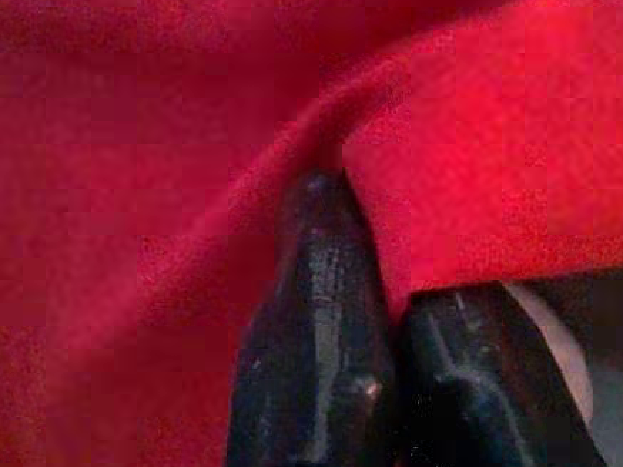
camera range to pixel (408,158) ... 6.6 centimetres
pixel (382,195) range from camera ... 6.6 centimetres
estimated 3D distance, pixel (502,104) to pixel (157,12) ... 6.6 centimetres
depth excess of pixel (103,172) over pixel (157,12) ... 2.4 centimetres
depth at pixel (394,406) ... 5.6 centimetres
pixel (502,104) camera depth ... 6.7 centimetres
